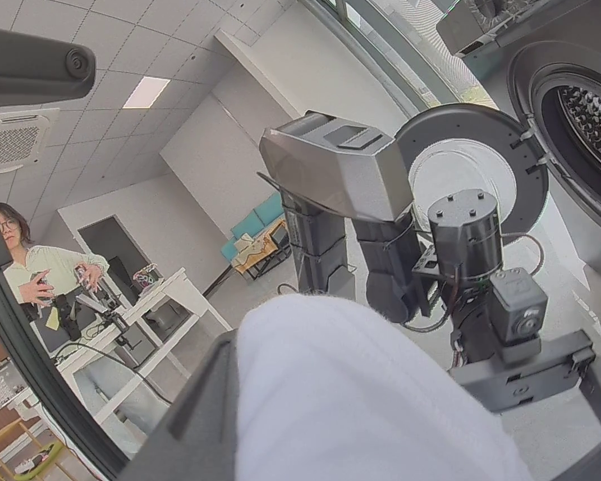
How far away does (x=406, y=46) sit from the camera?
242.9cm

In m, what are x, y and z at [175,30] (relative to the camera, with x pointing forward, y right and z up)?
(2.506, -1.354, 2.331)

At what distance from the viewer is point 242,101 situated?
14.730 feet

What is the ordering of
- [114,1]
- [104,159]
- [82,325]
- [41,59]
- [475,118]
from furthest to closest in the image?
[104,159] > [114,1] > [82,325] > [475,118] > [41,59]

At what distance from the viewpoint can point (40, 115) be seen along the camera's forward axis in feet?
6.46

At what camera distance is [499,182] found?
0.69m

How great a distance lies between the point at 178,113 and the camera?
4.30 m

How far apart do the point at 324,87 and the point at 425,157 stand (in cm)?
390.4

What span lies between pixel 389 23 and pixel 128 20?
100.43 inches

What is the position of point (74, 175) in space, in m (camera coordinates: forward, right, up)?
(3.446, -3.319, 0.846)

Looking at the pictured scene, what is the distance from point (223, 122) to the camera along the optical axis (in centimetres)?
466.9

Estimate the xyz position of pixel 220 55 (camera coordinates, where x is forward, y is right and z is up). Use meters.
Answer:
(3.669, -1.135, 2.739)

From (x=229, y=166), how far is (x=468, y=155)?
15.342 feet

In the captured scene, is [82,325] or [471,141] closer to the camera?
[471,141]

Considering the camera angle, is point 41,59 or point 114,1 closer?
point 41,59

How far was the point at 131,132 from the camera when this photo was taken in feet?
12.10

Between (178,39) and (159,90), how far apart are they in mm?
862

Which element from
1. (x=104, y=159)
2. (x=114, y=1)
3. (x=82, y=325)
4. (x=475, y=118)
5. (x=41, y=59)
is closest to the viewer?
(x=41, y=59)

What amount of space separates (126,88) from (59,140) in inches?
41.14

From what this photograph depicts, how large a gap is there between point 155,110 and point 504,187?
4.38 metres

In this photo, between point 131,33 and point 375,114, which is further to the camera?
point 375,114

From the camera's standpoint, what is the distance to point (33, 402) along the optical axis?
53.8 cm

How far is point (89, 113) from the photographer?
2.62 meters
